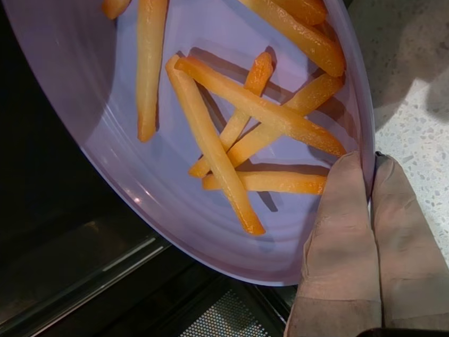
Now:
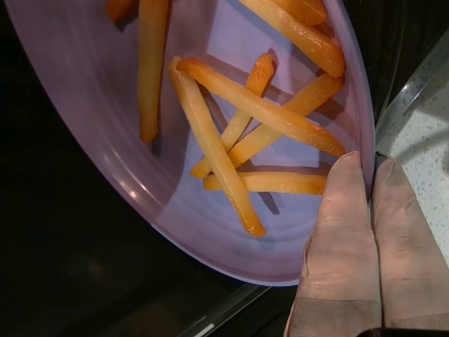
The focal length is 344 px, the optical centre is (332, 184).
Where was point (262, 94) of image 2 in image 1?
moved
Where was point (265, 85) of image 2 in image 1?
moved
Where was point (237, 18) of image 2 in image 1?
moved
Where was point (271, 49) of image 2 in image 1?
moved
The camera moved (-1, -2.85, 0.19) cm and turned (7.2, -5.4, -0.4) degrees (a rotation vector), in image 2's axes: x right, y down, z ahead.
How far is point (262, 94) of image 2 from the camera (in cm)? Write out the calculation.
Match in image 1: it moved, so can't triangulate
Depth by eye ≈ 14.6 cm
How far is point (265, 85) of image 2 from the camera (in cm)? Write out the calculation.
Match in image 1: it moved, so can't triangulate
Depth by eye ≈ 14.1 cm
